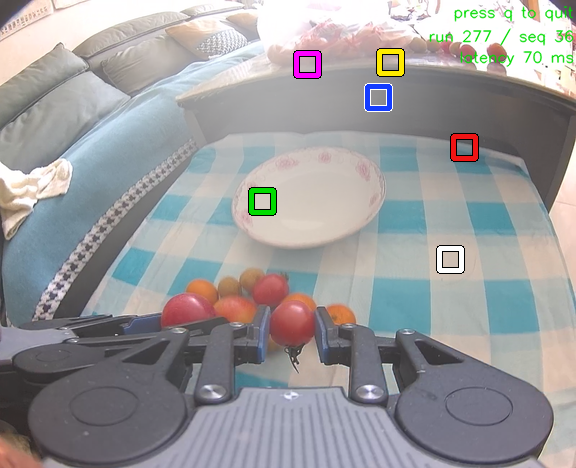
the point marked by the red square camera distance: 29.8 cm
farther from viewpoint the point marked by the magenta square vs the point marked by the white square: the point marked by the magenta square
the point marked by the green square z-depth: 34.8 cm
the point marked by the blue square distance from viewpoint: 30.7 cm
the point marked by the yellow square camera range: 25.2 cm
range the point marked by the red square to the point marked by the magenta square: 24.6 cm
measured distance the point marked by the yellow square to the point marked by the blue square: 6.1 cm
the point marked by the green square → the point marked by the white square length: 23.9 cm
